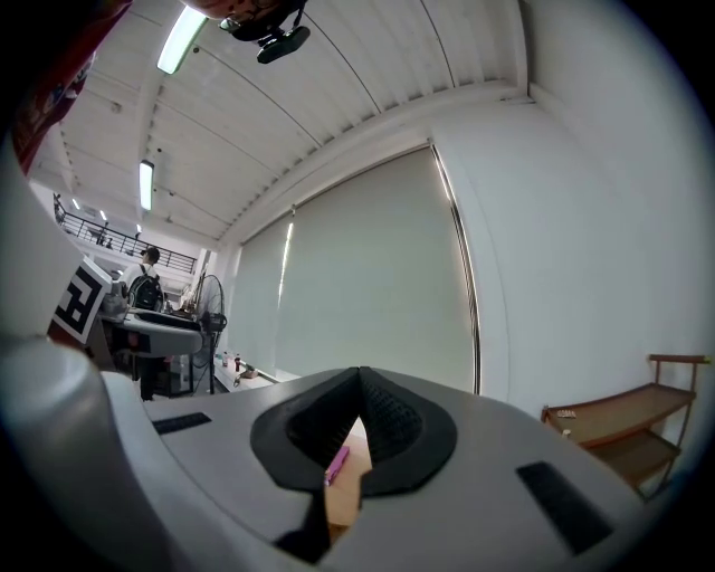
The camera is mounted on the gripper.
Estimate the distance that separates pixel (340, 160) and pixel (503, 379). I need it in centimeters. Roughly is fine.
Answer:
around 210 cm
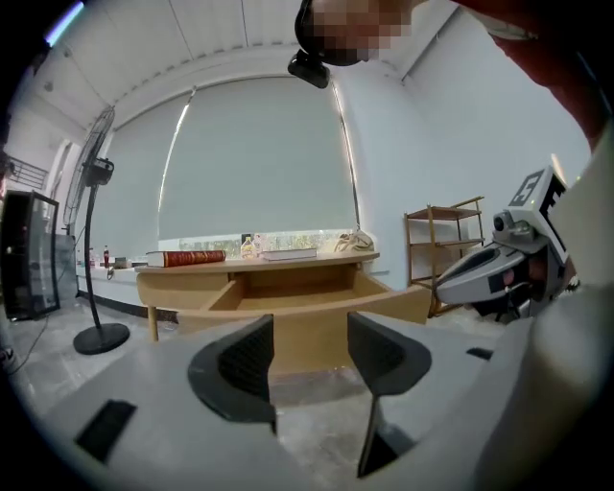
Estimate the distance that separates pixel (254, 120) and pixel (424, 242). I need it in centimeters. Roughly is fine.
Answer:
around 187 cm
